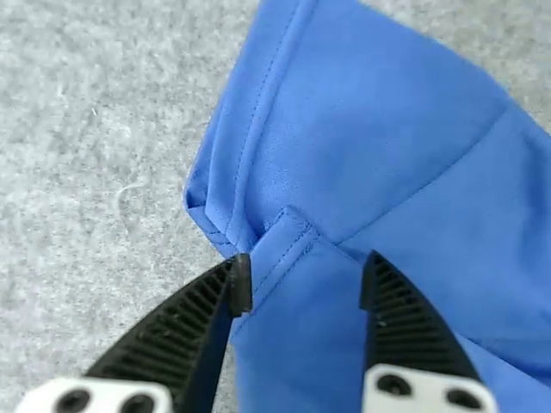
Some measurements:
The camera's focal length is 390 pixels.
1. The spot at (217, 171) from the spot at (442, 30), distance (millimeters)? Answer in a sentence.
distance from the spot at (217, 171) to the spot at (442, 30) is roughly 103 mm
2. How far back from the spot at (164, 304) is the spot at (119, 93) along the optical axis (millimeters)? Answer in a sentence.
The depth of the spot at (119, 93) exceeds that of the spot at (164, 304) by 57 mm.
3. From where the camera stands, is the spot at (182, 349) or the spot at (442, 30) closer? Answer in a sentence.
Between the spot at (182, 349) and the spot at (442, 30), the lens is nearest to the spot at (182, 349).
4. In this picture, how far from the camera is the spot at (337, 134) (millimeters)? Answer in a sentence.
Along the camera's viewing axis, the spot at (337, 134) is 156 mm out.
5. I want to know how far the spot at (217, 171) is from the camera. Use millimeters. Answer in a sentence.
The spot at (217, 171) lies at roughly 159 mm from the camera.
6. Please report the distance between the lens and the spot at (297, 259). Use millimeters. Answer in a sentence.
The depth of the spot at (297, 259) is 150 mm.
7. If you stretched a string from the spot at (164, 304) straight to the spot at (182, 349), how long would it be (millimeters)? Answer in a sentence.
Measured point to point, the spot at (164, 304) and the spot at (182, 349) are 17 mm apart.
